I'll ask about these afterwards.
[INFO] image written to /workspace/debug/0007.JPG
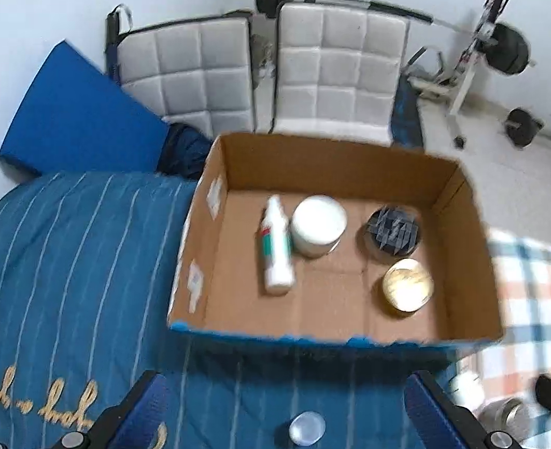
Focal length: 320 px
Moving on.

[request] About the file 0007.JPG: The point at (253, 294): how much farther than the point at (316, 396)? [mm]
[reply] 75
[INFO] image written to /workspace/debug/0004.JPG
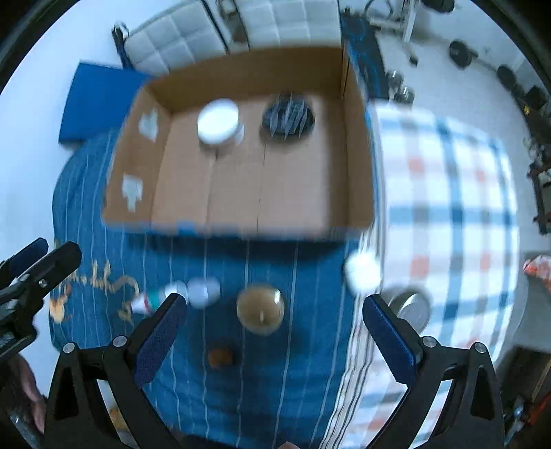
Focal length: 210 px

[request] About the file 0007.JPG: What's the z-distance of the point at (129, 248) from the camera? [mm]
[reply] 444
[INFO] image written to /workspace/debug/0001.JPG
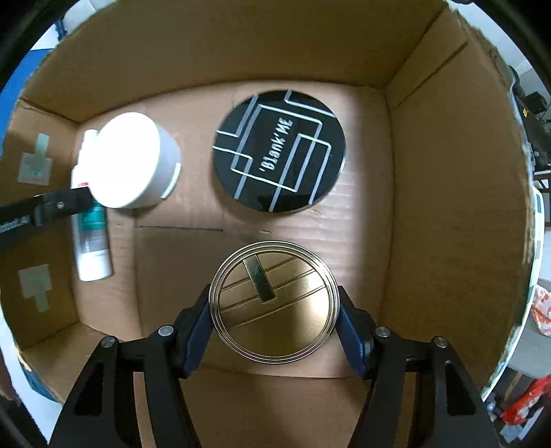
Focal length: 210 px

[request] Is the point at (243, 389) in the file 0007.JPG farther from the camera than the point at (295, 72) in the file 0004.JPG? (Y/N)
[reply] Y
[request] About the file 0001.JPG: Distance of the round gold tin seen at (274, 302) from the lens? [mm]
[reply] 98
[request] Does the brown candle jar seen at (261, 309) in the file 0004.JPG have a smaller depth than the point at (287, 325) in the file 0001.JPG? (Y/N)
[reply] N
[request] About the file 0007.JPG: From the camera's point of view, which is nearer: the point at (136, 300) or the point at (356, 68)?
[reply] point at (136, 300)
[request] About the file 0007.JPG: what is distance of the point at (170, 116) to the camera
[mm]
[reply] 930
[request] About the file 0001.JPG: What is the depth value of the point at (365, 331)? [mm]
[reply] 76
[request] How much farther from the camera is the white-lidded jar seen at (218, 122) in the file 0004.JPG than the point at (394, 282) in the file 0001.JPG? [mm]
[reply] 133
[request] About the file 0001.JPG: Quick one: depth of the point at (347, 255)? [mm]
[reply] 132
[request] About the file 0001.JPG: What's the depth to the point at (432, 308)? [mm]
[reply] 84
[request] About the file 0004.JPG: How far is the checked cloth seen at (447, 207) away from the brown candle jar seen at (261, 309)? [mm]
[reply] 288
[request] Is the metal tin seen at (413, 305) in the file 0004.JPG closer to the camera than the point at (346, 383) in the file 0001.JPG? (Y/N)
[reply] N
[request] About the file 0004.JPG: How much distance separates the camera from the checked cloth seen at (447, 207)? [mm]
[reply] 222
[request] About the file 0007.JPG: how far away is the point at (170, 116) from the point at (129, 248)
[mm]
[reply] 626
